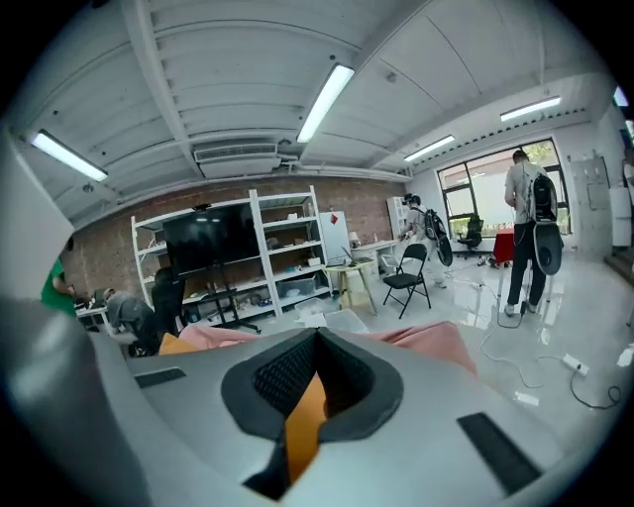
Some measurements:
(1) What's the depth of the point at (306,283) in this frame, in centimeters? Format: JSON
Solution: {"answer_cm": 243.7}
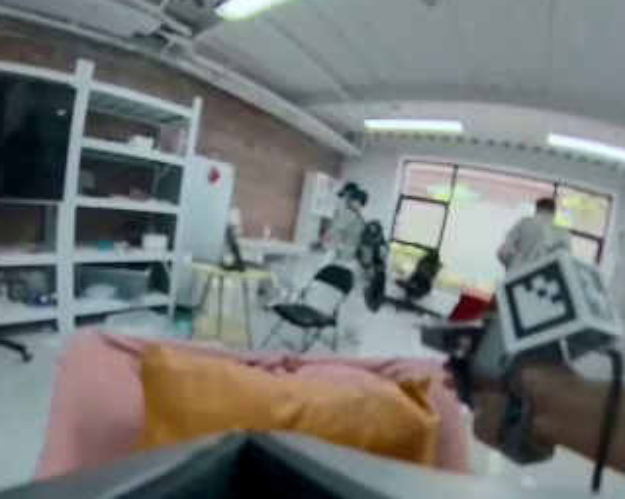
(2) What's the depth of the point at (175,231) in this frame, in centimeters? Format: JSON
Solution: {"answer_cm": 245.6}
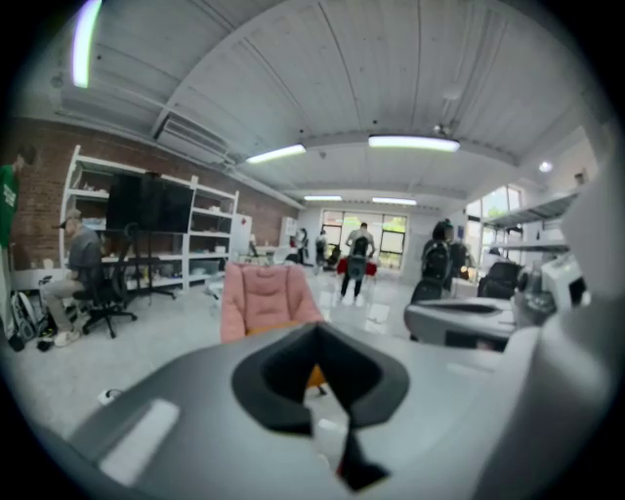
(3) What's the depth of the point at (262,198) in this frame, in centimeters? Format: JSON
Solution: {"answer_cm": 445.8}
